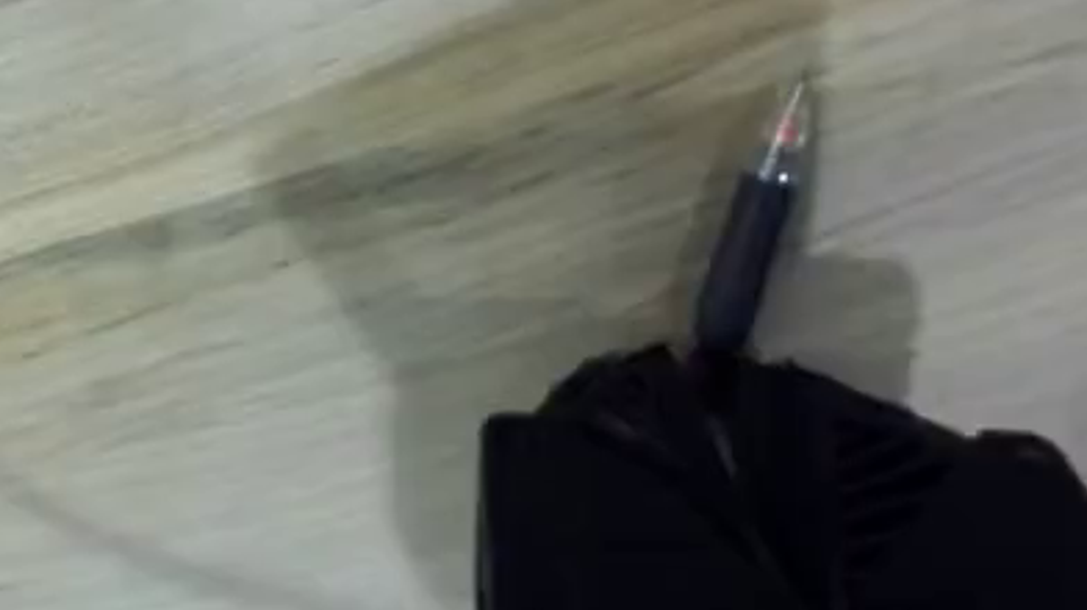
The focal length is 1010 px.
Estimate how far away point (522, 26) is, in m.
0.19
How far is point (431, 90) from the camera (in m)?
0.19
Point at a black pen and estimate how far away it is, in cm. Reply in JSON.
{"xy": [758, 217], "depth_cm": 18.7}
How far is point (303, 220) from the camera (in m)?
0.20
